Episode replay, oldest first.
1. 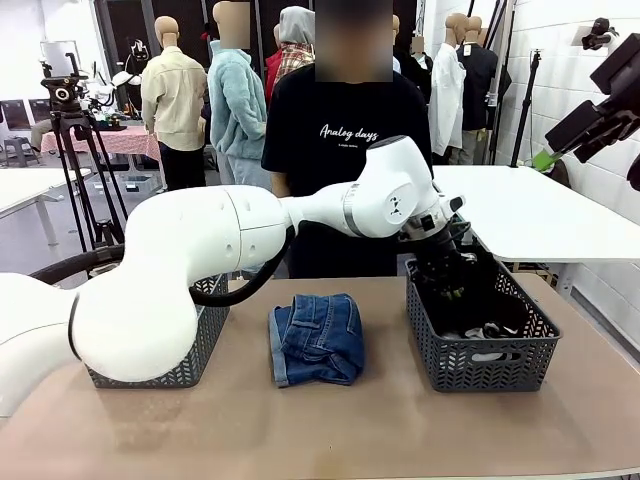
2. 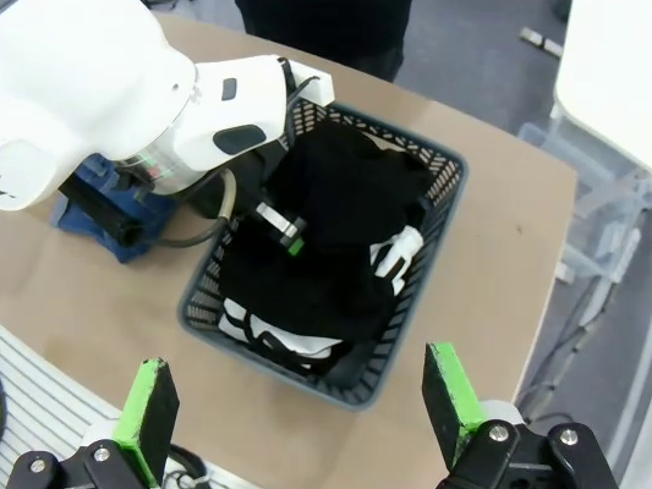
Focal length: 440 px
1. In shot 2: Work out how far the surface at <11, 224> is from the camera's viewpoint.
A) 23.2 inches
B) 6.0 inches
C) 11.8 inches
A) 23.2 inches
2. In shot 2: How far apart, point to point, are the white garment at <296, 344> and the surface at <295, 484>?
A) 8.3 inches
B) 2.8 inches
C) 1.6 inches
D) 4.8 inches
A) 8.3 inches
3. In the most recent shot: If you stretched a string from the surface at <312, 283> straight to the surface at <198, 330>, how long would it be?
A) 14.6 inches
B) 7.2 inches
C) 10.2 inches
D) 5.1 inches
D) 5.1 inches
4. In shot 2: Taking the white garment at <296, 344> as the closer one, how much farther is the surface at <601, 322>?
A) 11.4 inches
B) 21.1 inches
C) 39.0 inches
C) 39.0 inches
